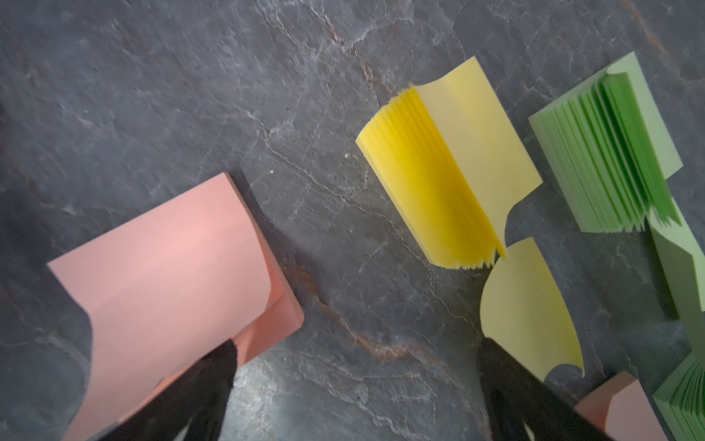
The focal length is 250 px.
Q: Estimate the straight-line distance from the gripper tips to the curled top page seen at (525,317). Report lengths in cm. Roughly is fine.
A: 11
